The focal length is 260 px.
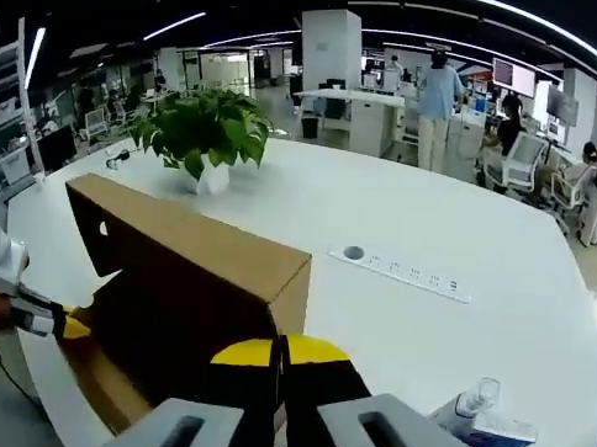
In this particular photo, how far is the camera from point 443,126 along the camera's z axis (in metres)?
2.166

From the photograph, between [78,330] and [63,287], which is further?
[63,287]

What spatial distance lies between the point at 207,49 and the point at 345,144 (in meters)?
4.415

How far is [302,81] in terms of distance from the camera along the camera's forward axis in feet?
16.258

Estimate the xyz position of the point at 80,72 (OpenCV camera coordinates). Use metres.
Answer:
(-4.815, -3.461, 3.517)

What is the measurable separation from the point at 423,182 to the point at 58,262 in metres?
1.088

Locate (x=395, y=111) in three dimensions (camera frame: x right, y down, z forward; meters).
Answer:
(1.226, -1.389, 2.877)

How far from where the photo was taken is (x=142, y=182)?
79.1 cm

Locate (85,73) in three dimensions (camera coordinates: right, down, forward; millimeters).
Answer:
(-4736, -3454, 3633)

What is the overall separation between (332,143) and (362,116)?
0.936 metres

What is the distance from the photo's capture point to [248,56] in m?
5.291

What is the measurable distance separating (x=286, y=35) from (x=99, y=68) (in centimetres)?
449.7

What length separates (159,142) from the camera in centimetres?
55.7

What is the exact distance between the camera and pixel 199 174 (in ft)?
1.831

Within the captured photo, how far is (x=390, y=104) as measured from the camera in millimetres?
2624

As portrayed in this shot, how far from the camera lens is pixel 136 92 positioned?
188.86 inches

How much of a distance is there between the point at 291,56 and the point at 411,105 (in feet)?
12.853

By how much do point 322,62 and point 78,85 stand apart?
5496mm

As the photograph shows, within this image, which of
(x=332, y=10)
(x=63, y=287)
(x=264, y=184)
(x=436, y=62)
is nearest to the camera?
(x=63, y=287)

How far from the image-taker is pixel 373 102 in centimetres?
268.3

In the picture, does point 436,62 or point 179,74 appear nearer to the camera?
point 436,62

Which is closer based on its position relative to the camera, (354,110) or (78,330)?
(78,330)

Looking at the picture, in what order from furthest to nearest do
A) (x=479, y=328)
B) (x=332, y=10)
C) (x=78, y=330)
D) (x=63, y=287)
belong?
(x=332, y=10), (x=63, y=287), (x=479, y=328), (x=78, y=330)
